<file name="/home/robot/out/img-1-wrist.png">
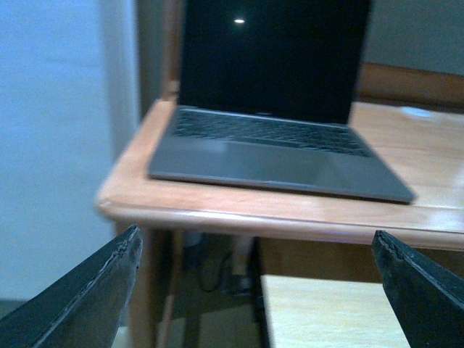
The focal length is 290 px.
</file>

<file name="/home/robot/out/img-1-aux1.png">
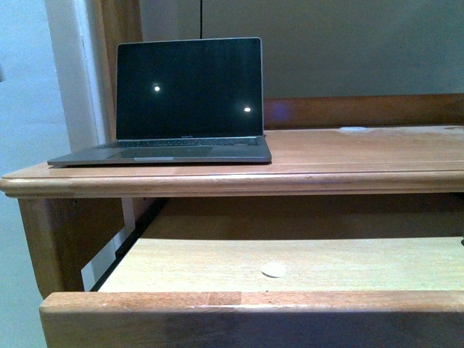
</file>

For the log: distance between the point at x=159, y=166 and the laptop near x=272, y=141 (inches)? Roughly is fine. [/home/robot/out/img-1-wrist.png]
7
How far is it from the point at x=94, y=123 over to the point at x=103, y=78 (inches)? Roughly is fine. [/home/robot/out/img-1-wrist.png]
3
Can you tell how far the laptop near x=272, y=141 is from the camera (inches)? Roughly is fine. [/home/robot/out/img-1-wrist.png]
16
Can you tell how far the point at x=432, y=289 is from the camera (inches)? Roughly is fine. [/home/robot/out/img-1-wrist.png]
3
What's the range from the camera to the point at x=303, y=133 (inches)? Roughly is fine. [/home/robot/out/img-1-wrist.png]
18
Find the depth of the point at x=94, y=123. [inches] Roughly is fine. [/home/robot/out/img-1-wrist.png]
21
